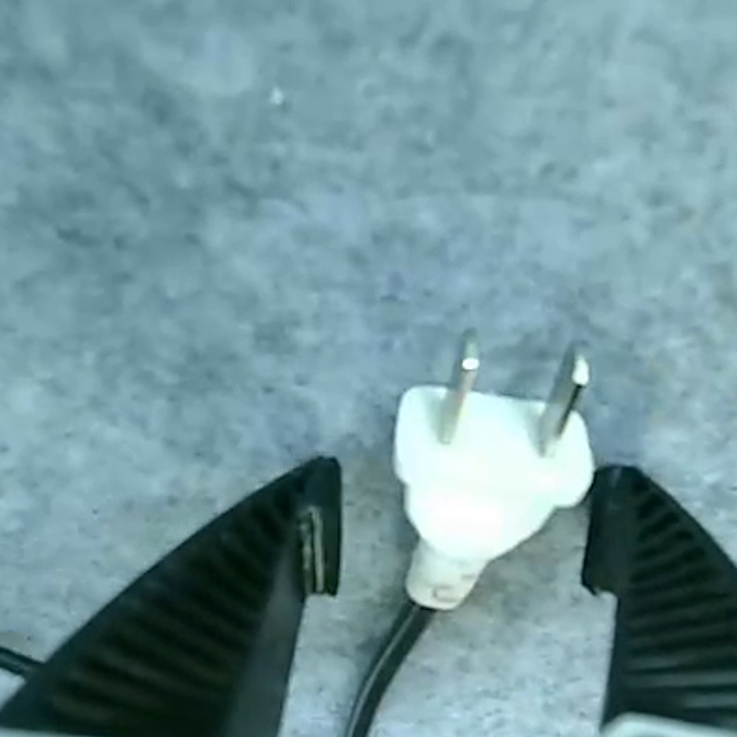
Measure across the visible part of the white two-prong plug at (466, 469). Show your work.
Physical size ≈ 2.4 cm
Endpoints: (396, 474), (594, 462)
Size in the image = √((594 - 396)² + (474 - 462)²) = 198 px
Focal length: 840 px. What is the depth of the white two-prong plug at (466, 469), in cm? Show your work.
Depth = focal length × physical size / size in the image = 840 × 2.4 / 198 = 10.2 cm
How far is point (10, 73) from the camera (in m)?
0.083
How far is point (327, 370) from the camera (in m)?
0.105
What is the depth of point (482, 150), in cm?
8.3
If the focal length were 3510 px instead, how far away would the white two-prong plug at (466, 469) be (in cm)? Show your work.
Depth = focal length × physical size / size in the image = 3510 × 2.4 / 198 = 42.5 cm
